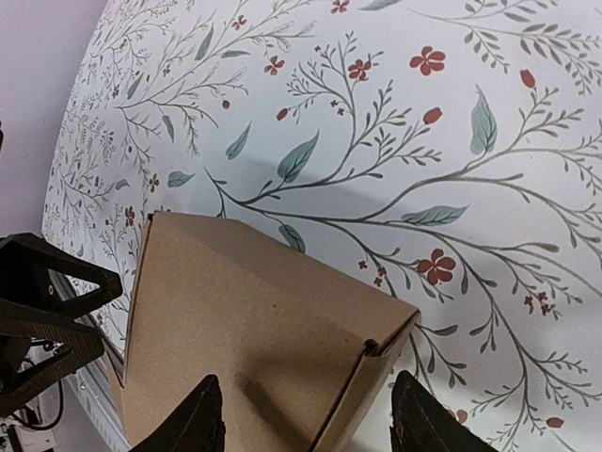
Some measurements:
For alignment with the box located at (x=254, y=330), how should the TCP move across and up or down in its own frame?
1.6 centimetres left, 1.5 centimetres up.
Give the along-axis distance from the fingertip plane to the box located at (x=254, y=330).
1.2 centimetres.
